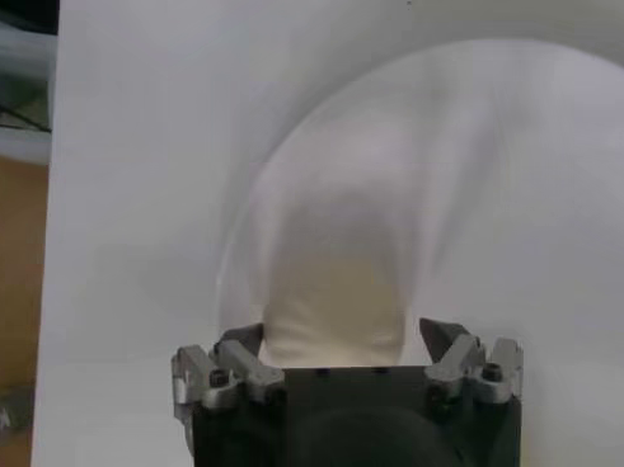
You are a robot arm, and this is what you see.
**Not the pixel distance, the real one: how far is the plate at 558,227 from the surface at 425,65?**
127 millimeters

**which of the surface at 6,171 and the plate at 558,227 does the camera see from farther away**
the surface at 6,171

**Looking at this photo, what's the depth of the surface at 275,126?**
254 millimeters

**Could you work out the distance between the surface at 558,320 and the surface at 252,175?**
210 millimeters

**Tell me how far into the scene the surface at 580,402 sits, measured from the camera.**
253 millimeters

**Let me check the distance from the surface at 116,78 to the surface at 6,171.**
974 millimeters

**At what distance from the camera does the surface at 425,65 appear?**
224 millimeters

